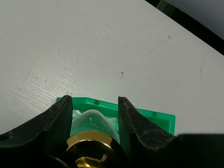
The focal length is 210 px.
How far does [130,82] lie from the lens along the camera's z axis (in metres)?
0.400

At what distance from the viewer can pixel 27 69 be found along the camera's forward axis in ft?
1.161

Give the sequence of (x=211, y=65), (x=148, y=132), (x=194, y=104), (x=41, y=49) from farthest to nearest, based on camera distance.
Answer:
(x=211, y=65), (x=194, y=104), (x=41, y=49), (x=148, y=132)

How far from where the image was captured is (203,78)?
1.464 ft

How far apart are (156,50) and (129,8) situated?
103 mm

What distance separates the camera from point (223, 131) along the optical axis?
435 mm

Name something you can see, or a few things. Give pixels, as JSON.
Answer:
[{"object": "gold-capped bottle", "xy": [91, 153]}]

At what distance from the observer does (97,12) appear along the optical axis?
16.09 inches

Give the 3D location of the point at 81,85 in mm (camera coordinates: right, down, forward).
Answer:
(-56, 2, 374)

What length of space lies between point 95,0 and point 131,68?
0.155 meters

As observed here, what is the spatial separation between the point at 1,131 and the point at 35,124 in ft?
0.925

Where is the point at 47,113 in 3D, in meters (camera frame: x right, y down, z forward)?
(-0.034, 0.015, 0.107)

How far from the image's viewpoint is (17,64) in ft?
1.150

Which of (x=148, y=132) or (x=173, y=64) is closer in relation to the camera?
(x=148, y=132)

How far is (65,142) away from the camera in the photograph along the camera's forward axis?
11.3 cm

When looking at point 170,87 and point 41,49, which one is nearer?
point 41,49

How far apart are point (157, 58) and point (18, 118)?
283 millimetres

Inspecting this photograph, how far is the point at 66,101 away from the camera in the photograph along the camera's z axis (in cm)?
13.0
